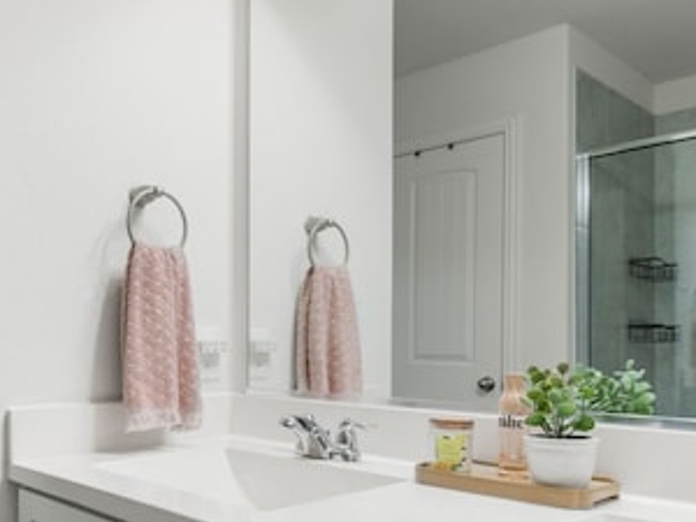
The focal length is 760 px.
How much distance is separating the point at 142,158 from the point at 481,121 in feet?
2.08

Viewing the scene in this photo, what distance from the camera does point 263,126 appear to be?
64.8 inches

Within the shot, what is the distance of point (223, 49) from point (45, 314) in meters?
0.73

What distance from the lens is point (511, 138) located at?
131cm

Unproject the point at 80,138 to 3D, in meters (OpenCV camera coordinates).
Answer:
(-0.49, -0.23, 1.35)

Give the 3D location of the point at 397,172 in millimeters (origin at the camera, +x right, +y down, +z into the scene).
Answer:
(85, -159, 1448)

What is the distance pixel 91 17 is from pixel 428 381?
0.91 meters

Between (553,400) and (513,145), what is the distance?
17.2 inches

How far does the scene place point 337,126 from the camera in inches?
62.1

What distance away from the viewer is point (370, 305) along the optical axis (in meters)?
1.47

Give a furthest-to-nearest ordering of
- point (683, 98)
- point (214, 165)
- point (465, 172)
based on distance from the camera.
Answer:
point (214, 165) → point (465, 172) → point (683, 98)

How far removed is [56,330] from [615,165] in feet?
3.10

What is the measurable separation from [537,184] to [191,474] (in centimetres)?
77

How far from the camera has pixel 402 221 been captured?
143cm

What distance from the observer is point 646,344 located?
44.9 inches

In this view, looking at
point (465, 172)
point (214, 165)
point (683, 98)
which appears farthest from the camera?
point (214, 165)

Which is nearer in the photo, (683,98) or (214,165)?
(683,98)

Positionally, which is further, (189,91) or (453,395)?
(189,91)

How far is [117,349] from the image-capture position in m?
1.38

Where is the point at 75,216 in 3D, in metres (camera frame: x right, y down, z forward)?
(-0.50, -0.08, 1.33)

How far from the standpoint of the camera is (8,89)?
4.11 ft

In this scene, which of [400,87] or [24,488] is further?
[400,87]

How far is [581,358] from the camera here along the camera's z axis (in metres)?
1.19
